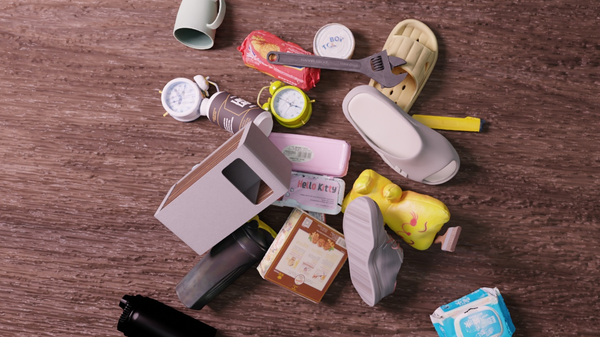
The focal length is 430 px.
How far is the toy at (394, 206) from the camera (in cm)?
84.6
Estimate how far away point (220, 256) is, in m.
0.814
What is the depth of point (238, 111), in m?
0.834
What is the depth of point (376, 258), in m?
0.776
